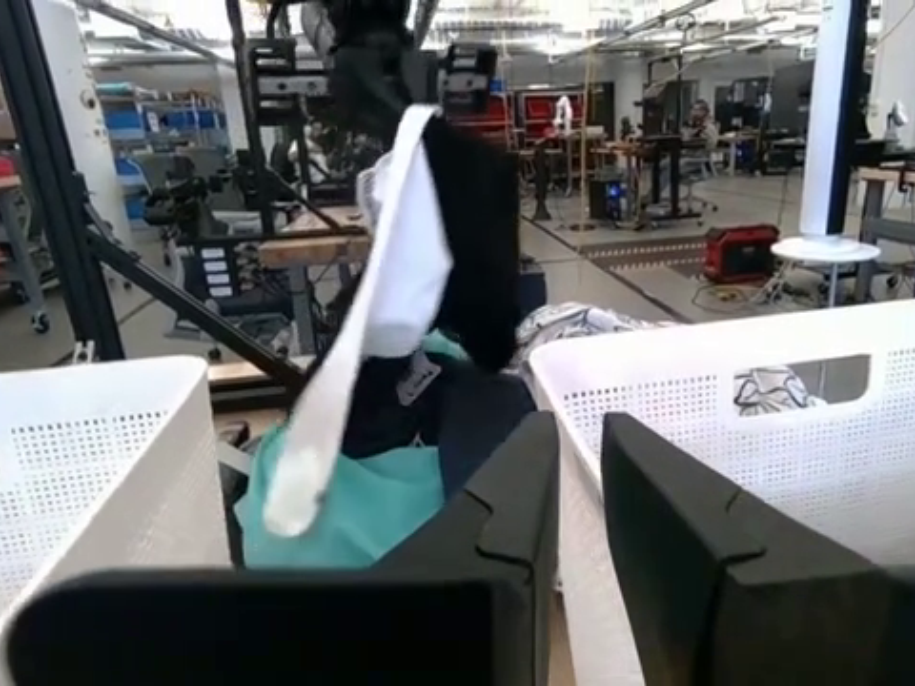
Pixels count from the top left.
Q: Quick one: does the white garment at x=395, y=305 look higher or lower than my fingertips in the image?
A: Higher
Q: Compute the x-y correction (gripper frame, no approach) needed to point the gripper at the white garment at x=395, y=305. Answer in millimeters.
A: 89 millimeters left, 62 millimeters down
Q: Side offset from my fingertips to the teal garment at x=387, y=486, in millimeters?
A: 103 millimeters left
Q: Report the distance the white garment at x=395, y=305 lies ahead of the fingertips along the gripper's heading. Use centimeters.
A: 28.2 centimeters
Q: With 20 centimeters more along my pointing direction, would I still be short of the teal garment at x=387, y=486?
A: Yes
